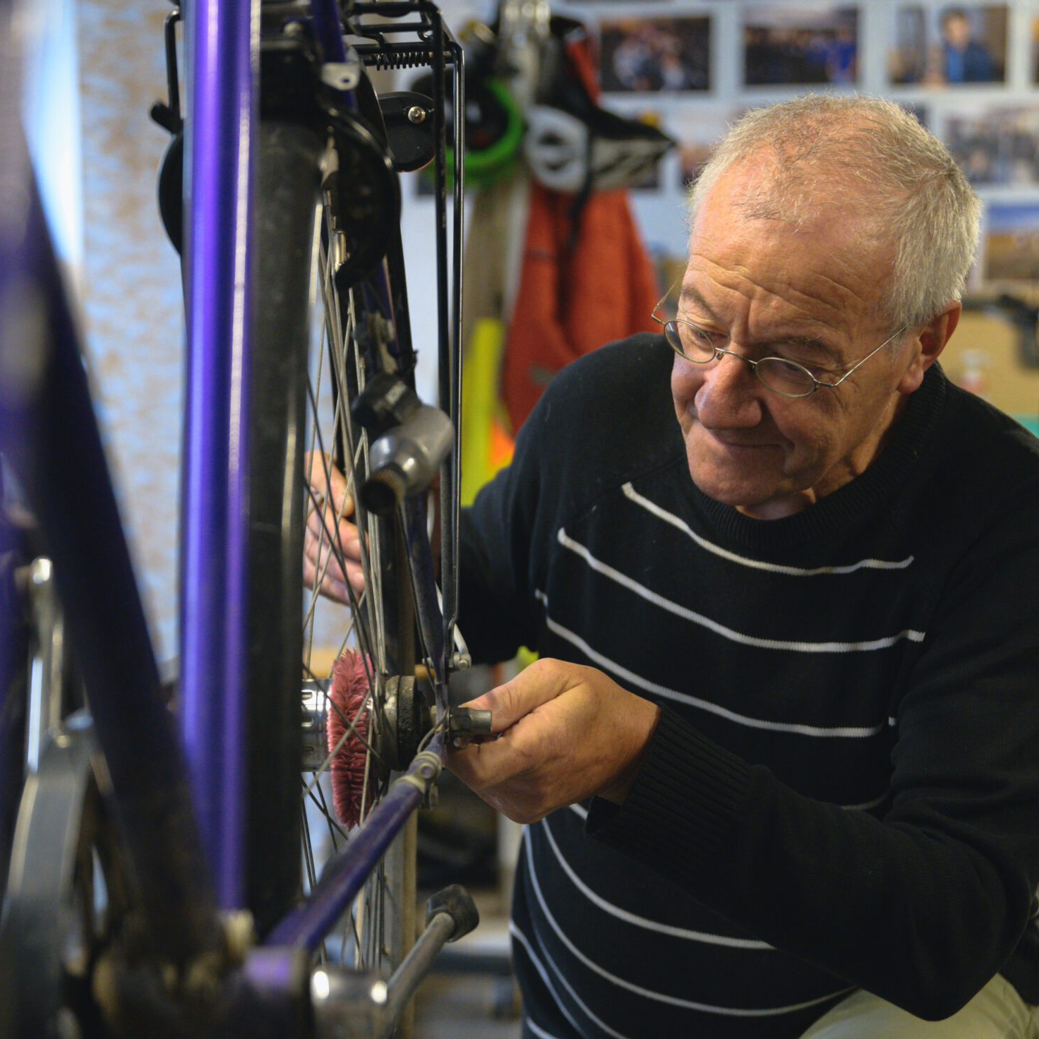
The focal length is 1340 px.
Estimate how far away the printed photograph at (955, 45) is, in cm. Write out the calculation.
Edge pixels: (892, 45), (1006, 45)
Physical size ≈ 28.7 cm
Apparent size = 1006 - 892 = 114 px
Depth = focal length · physical size / apparent size = 1340 · 28.7 / 114 = 337.4 cm
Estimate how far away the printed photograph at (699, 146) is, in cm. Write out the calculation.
Edge pixels: (733, 107), (681, 189)
Physical size ≈ 25.3 cm
Apparent size = √((733 - 681)² + (189 - 107)²) = 97 px
Depth = focal length · physical size / apparent size = 1340 · 25.3 / 97 = 349.5 cm
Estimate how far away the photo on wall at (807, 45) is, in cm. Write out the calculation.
Edge pixels: (743, 45), (858, 45)
Physical size ≈ 29.5 cm
Apparent size = 858 - 743 = 115 px
Depth = focal length · physical size / apparent size = 1340 · 29.5 / 115 = 343.7 cm
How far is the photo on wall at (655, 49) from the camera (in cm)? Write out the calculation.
Edge pixels: (601, 54), (709, 54)
Physical size ≈ 28.2 cm
Apparent size = 709 - 601 = 108 px
Depth = focal length · physical size / apparent size = 1340 · 28.2 / 108 = 349.9 cm
